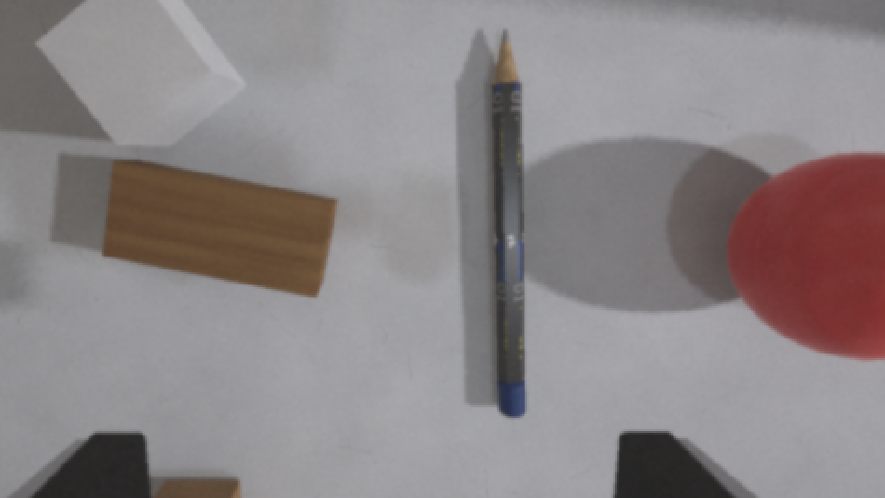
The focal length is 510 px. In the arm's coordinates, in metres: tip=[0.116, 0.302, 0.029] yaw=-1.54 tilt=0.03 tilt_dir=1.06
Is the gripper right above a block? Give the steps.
Block: pixel (218, 226)
Going straight down, the gripper lands at: (388, 299)
Offset right in the picture ≈ -0.053 m
Offset up in the picture ≈ 0.028 m
Picture right, in the arm's axes = (cos(yaw), sin(yaw)) = (cos(-1.54), sin(-1.54)) = (0.031, -1.000)
Picture up, in the arm's axes = (-sin(yaw), cos(yaw)) = (1.000, 0.031)
Move = offset right × picture right + offset up × picture up = -0.053 × (0.031, -1.000) + 0.028 × (1.000, 0.031) = (0.026, 0.054) m
Target = tip + move = (0.116, 0.302) + (0.026, 0.054) = (0.142, 0.356) m
Distance to move = √(0.026² + 0.054²) = 0.060 m
Lined up (within 0.02 m)? 0.060 ≥ 0.02, so no
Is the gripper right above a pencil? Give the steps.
Pencil: pixel (509, 232)
Going straight down, the gripper lands at: (388, 299)
Offset right in the picture ≈ 0.038 m
Offset up in the picture ≈ 0.025 m
Picture right, in the arm's axes = (cos(yaw), sin(yaw)) = (cos(-1.54), sin(-1.54)) = (0.031, -1.000)
Picture up, in the arm's axes = (-sin(yaw), cos(yaw)) = (1.000, 0.031)
Move = offset right × picture right + offset up × picture up = 0.038 × (0.031, -1.000) + 0.025 × (1.000, 0.031) = (0.026, -0.037) m
Target = tip + move = (0.116, 0.302) + (0.026, -0.037) = (0.142, 0.265) m
Distance to move = √(0.026² + (-0.037)²) = 0.045 m
Lined up (within 0.02 m)? 0.045 ≥ 0.02, so no
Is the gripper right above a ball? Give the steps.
Ball: pixel (861, 256)
Going straight down, the gripper lands at: (388, 299)
Offset right in the picture ≈ 0.111 m
Offset up in the picture ≈ 0.027 m
Picture right, in the arm's axes = (cos(yaw), sin(yaw)) = (cos(-1.54), sin(-1.54)) = (0.031, -1.000)
Picture up, in the arm's axes = (-sin(yaw), cos(yaw)) = (1.000, 0.031)
Move = offset right × picture right + offset up × picture up = 0.111 × (0.031, -1.000) + 0.027 × (1.000, 0.031) = (0.030, -0.110) m
Target = tip + move = (0.116, 0.302) + (0.030, -0.110) = (0.146, 0.192) m
Distance to move = √(0.030² + (-0.110)²) = 0.114 m
Lined up (within 0.02 m)? 0.114 ≥ 0.02, so no
